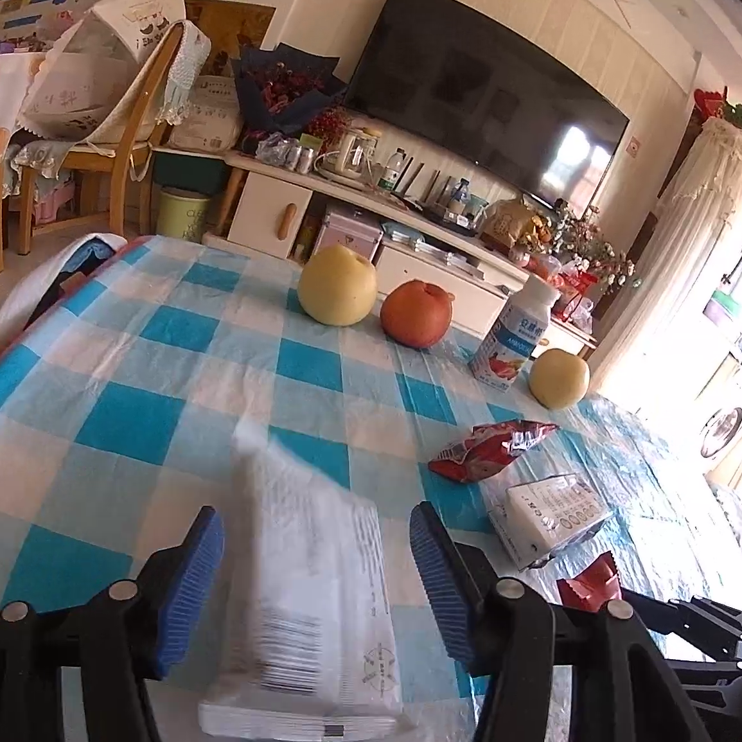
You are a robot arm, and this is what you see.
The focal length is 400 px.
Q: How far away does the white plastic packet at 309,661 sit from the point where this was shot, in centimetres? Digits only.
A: 12.1
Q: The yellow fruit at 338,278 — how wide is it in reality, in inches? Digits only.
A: 3.0
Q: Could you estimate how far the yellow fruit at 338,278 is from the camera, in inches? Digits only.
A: 13.8
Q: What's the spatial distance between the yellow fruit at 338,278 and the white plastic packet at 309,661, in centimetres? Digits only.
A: 31.3
